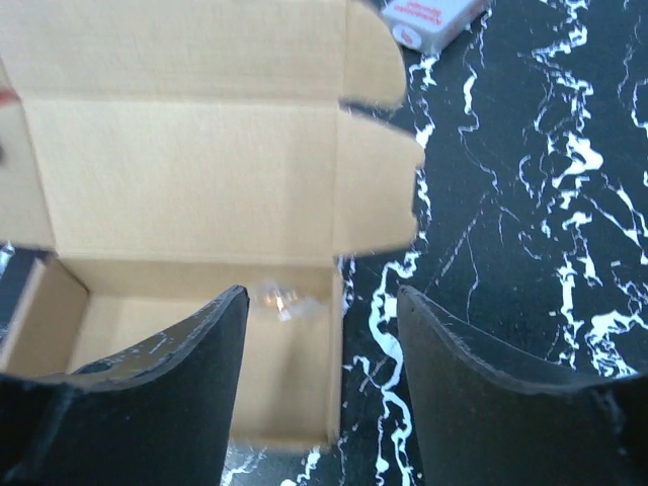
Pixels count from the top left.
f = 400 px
Is it a move to the right to line the TCP up with the box at (185, 157)? Format: JSON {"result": false}
Estimate how far from the lens the box at (185, 157) is. Report lengths in cm. Format: JSON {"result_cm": 22.0}
